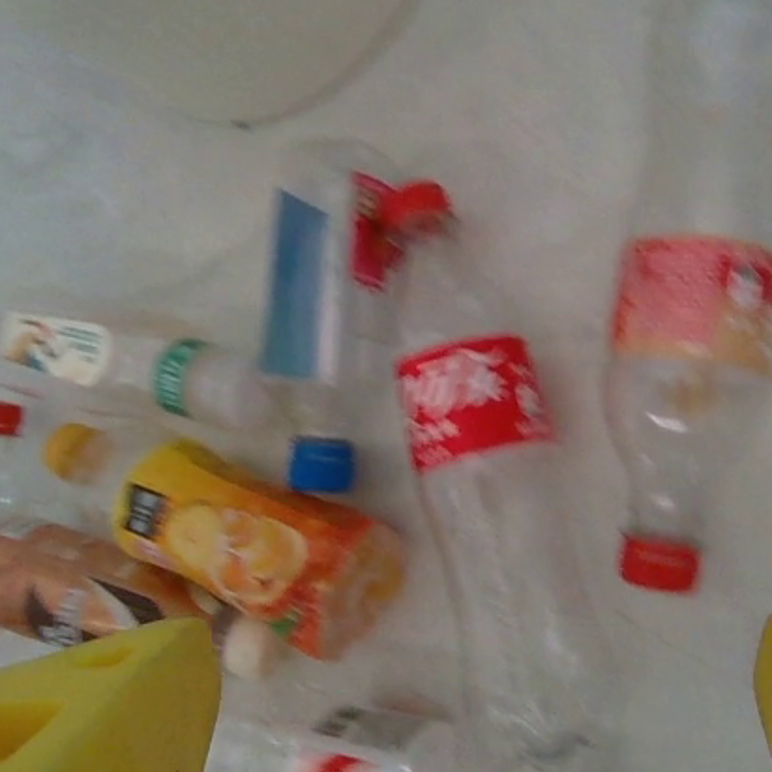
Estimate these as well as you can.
> Ignore everything else; how wide is the red label at <471, 392>?
a: 5 centimetres
b: 8 centimetres
a
> What's the depth of the white label at <62, 347> in this frame?
a: 37 centimetres
b: 73 centimetres
a
> Along the viewing direction, how far away is the red label at <471, 392>?
a: 17 centimetres
b: 28 centimetres
b
